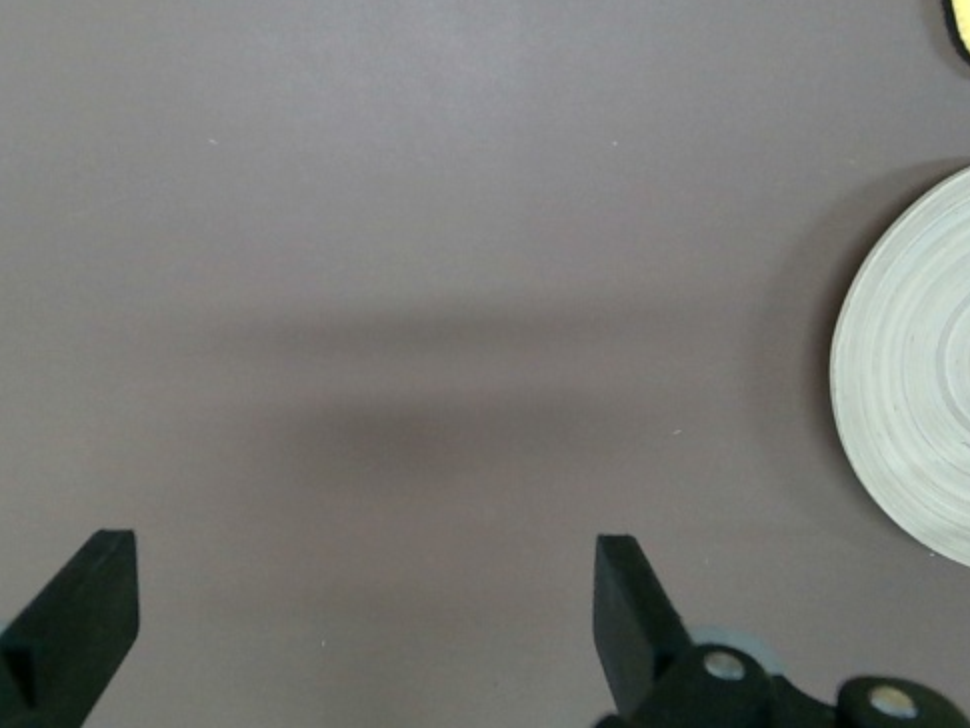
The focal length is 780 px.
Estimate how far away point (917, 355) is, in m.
0.526
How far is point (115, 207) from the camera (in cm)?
55.3
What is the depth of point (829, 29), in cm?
51.8
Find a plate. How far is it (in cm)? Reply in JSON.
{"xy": [943, 337], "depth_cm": 52.5}
